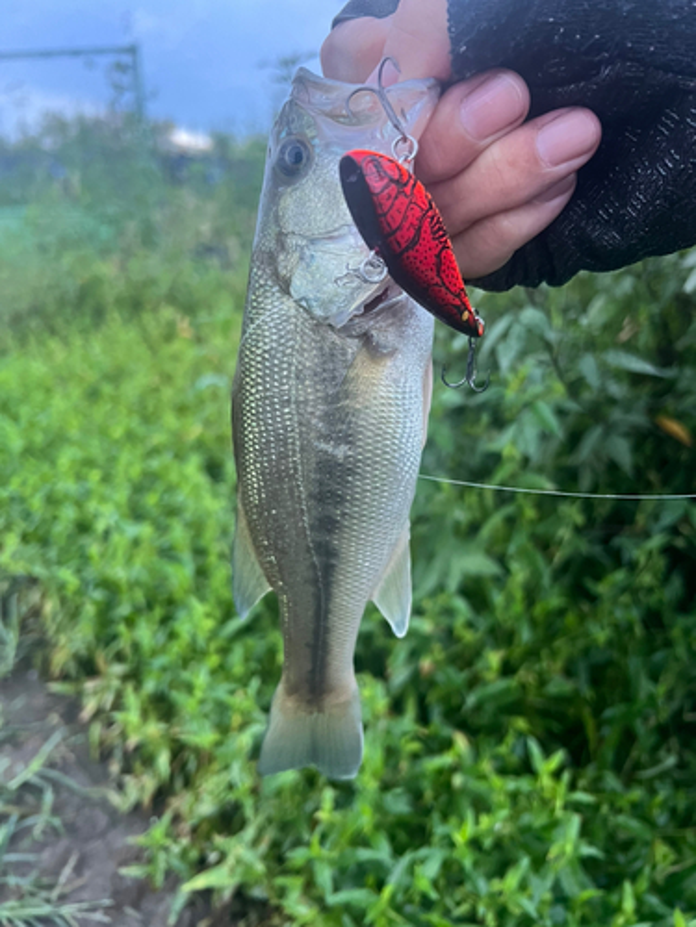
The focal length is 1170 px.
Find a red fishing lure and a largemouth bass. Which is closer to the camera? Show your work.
Red fishing lure: at (407, 236), depth ~ 28.4 cm
Largemouth bass: at (327, 419), depth ~ 34.7 cm
Compare the depths: 28.4 < 34.7
Closer: red fishing lure
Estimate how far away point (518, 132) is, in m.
0.343
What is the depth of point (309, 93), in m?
0.333
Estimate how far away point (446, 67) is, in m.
0.333
